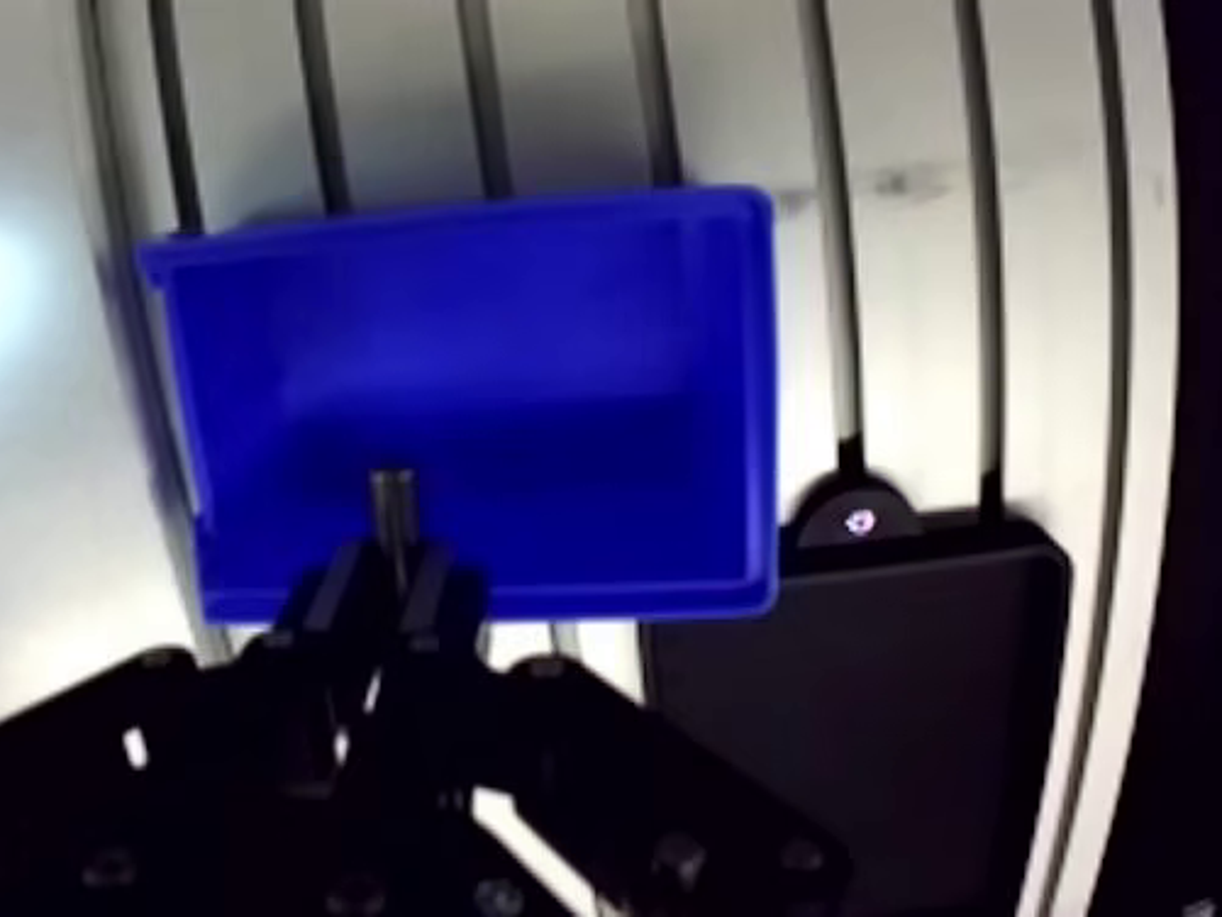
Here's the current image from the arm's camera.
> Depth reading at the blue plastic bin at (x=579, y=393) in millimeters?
Roughly 282mm.
